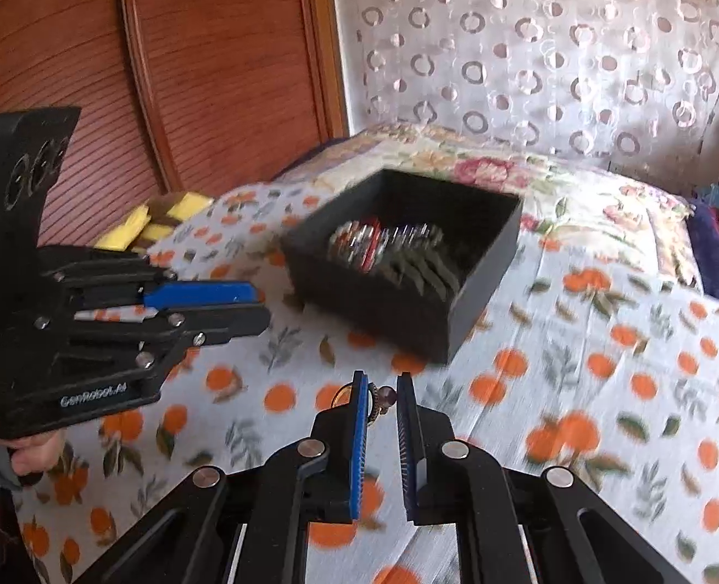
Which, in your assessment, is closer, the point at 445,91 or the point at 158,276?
the point at 158,276

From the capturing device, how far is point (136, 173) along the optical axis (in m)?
0.729

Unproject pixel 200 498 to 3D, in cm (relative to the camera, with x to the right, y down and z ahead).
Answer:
(-3.6, 4.5, 5.9)

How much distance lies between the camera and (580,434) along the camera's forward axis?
143 millimetres

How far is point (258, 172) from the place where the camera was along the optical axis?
108.4 cm

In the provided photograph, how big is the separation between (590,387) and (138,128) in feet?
3.360

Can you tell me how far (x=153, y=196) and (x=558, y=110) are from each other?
1.958m

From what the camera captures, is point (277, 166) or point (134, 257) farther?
point (277, 166)

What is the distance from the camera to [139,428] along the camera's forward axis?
0.183 metres

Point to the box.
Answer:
(472, 297)

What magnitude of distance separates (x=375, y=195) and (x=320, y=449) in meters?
0.240

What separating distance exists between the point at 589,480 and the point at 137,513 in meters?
0.255

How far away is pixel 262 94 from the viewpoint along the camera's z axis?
3.194 feet

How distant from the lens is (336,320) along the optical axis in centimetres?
23.4

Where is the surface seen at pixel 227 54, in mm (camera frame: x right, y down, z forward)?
(-418, -726, 791)

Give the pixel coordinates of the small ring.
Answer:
(378,400)

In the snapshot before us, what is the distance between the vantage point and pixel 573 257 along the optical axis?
247 millimetres

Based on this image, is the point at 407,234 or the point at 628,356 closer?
the point at 628,356

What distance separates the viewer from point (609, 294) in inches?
8.31
